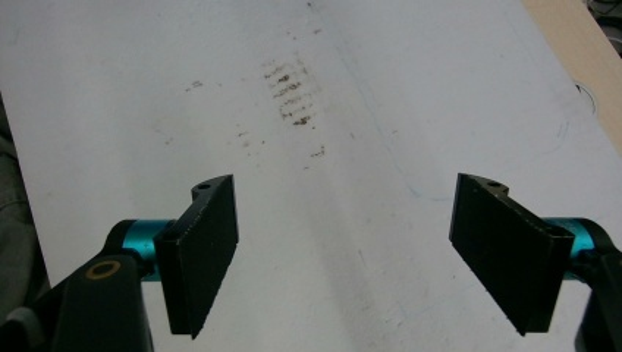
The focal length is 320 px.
[request] Not the pixel distance, the real one: how far is the surface at (514, 115) from the white sheet near (382, 110), in inches?
[reply] 5.0 inches
[request] Find the depth of the white sheet near (382, 110). [inches]
[reply] 11.6 inches
[request] distance camera the surface at (173, 103)
[inches]
[reply] 11.4 inches
